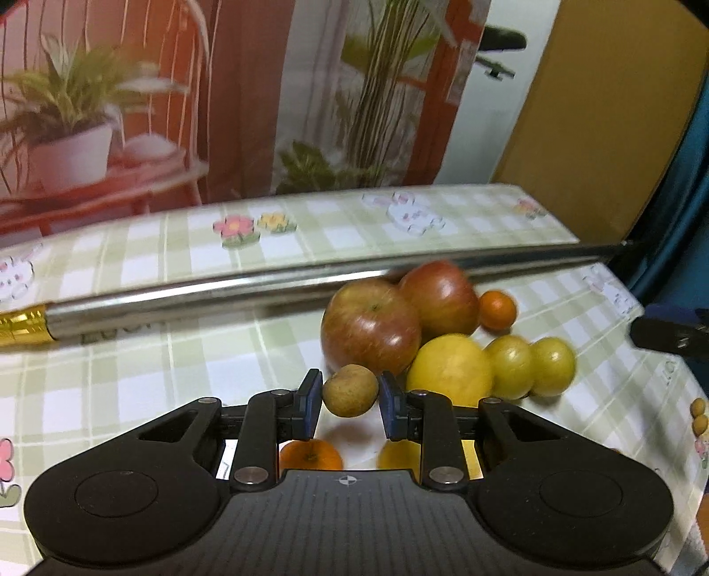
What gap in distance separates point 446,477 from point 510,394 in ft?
0.579

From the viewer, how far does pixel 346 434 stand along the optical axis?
190 mm

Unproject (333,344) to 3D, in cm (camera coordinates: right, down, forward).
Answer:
(-0.8, 2.6, 18.7)

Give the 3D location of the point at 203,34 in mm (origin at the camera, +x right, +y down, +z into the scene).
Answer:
(-190, -349, 299)

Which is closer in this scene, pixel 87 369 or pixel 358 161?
pixel 87 369

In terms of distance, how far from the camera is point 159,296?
20.2 centimetres

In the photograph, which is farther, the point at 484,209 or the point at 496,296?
the point at 484,209

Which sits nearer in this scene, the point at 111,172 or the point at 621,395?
the point at 621,395

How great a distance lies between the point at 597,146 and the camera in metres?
0.413

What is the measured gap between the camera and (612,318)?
0.328 meters

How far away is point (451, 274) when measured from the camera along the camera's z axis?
0.226 metres

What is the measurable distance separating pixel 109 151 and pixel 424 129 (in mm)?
566

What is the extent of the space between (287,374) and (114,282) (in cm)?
17.1

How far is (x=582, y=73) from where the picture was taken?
0.352 meters

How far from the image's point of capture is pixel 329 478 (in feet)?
0.198

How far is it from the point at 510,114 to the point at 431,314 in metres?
1.140

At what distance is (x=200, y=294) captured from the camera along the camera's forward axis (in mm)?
213

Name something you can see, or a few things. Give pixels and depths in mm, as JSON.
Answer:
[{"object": "long metal pole", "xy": [221, 292], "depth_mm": 219}, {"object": "large yellow fruit", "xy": [450, 370], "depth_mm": 179}, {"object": "small brown round fruit", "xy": [350, 390], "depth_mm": 138}]
